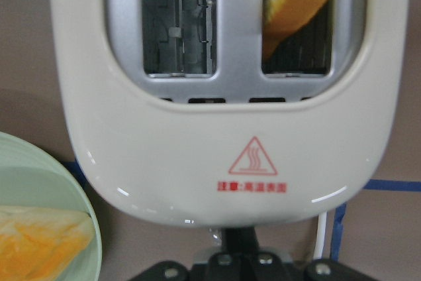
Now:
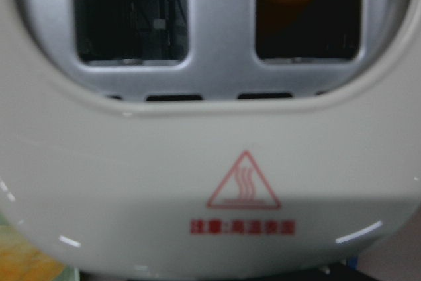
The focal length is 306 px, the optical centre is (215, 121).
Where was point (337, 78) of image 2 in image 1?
[316, 88]
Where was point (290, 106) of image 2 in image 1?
[284, 107]
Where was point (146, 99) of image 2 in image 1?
[188, 101]
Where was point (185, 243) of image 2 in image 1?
[213, 198]
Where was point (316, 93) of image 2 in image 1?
[301, 99]
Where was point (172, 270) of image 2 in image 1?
[203, 218]
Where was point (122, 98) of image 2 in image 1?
[172, 100]
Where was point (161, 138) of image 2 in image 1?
[198, 127]
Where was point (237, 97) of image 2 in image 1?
[249, 100]
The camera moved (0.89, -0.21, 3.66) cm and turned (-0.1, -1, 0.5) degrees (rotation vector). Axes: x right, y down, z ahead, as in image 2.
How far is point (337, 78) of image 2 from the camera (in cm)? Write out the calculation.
Match in image 1: (316, 88)
Lens distortion: small
Corrected for the turn = (316, 88) rotated by (0.1, 1, -0.5) degrees = (322, 86)
Shift in x = 322 - 337 = -15 px
Pixels from centre = 322 - 215 = 107 px
Depth = (focal length * move right - pixels from centre * move ahead) / shift = (306 * 0.89 - 107 * 3.66) / (-15) = (272.34 - 391.62) / (-15) = -119.28 / (-15) = 8.0 cm
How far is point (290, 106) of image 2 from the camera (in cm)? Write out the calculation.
Match in image 1: (284, 107)
Lens distortion: small
Corrected for the turn = (284, 107) rotated by (0.1, 1, -0.5) degrees = (290, 106)
Shift in x = 290 - 290 = 0 px, too small to triangulate
Estimated depth ~ 7.4 cm
